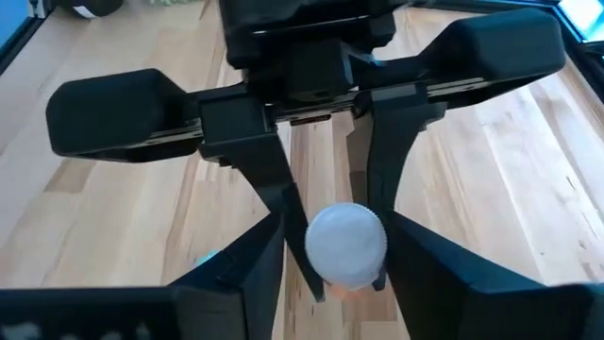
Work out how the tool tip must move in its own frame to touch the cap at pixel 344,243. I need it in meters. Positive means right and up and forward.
(0.002, -0.002, -0.011)
